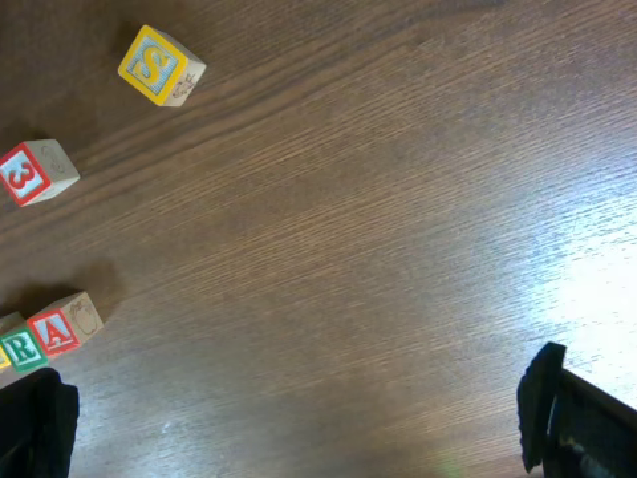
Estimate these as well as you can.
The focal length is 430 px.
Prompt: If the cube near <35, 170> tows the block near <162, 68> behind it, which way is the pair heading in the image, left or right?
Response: left

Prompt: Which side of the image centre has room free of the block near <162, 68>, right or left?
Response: right

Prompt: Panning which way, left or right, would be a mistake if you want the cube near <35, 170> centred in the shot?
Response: right

